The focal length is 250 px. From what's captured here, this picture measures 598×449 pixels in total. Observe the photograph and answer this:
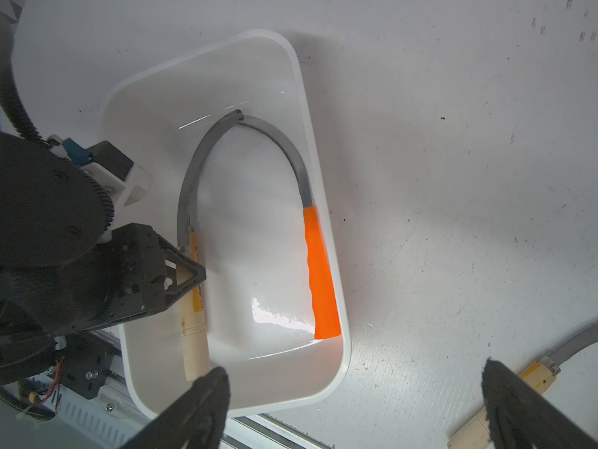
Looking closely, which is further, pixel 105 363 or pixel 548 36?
pixel 105 363

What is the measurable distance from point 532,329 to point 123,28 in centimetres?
65.1

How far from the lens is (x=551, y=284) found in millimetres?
226

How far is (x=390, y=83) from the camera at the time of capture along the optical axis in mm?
292

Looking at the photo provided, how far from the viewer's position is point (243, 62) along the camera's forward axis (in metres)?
0.298

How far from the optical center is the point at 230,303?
325mm

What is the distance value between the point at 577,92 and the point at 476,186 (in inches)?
5.36

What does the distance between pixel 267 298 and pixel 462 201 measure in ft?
0.817

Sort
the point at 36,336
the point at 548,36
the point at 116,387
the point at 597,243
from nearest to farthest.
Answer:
the point at 36,336 → the point at 597,243 → the point at 548,36 → the point at 116,387

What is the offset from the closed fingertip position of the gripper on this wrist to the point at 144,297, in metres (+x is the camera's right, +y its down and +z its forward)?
(-0.127, -0.004, 0.104)

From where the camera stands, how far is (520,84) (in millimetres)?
249

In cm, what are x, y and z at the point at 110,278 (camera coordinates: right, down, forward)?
(-13.5, 3.8, 20.1)

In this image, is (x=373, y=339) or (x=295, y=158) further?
(x=295, y=158)

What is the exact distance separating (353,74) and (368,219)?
0.167 meters

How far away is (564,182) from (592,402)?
20.8 centimetres

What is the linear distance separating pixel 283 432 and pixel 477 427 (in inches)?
8.21

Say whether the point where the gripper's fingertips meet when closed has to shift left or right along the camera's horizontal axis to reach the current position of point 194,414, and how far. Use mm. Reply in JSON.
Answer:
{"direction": "left", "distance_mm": 48}

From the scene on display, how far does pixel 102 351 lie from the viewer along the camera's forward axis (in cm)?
36.1

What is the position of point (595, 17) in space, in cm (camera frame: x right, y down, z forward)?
(31.2, -20.4, 23.1)

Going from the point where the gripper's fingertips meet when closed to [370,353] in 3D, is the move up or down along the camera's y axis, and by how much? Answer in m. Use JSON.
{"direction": "down", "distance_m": 0.083}

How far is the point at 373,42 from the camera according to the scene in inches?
11.87

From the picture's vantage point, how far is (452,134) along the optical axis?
0.267m

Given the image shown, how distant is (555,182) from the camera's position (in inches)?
9.13

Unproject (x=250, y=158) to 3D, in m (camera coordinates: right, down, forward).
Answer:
(-0.059, -0.078, 0.335)

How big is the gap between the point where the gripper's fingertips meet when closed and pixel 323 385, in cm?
15.2

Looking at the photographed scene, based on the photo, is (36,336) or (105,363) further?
(105,363)

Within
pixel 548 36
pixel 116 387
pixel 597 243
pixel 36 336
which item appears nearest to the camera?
pixel 36 336
